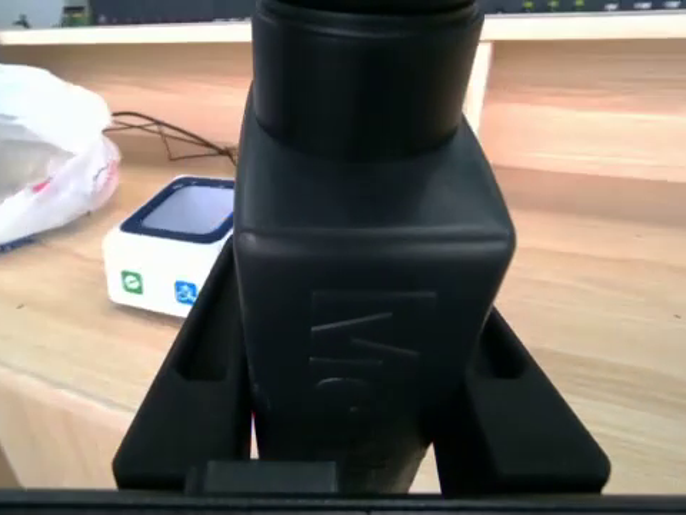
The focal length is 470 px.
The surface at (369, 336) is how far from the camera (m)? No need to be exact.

About 0.07 meters.

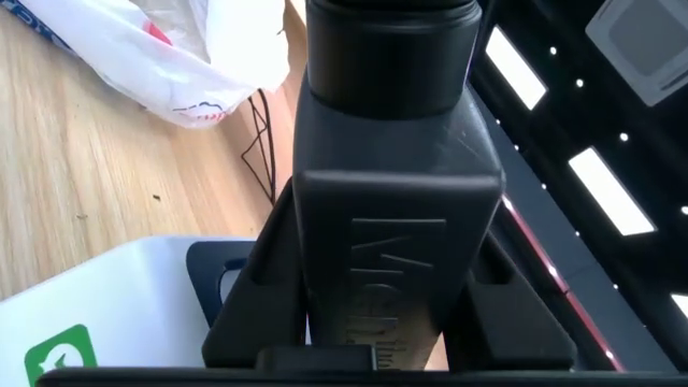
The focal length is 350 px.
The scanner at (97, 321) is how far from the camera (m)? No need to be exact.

About 0.09 meters.

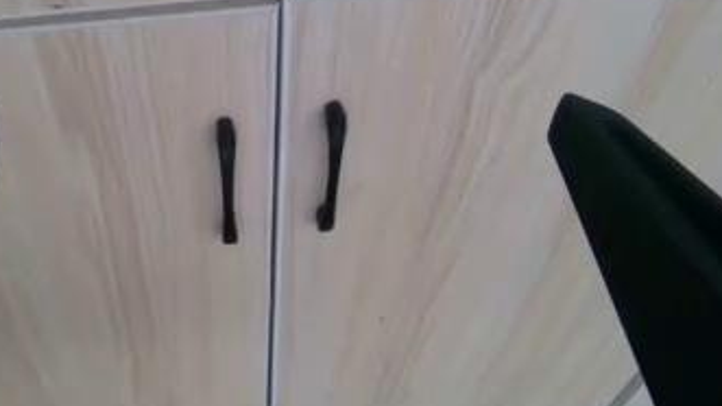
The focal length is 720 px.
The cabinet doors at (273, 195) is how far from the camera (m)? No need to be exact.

About 0.54 meters.

